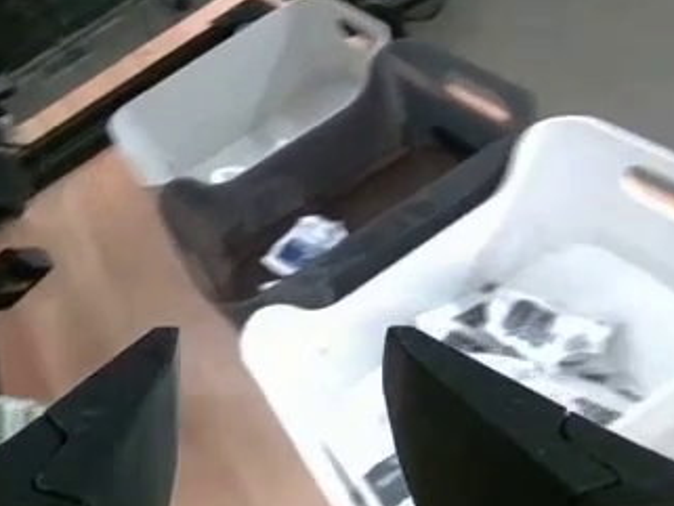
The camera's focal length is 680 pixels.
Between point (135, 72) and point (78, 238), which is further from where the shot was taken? Point (135, 72).
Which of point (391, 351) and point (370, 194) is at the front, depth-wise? Point (391, 351).
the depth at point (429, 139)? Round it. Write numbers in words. Forty-eight centimetres.
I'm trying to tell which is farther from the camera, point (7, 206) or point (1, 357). Point (1, 357).
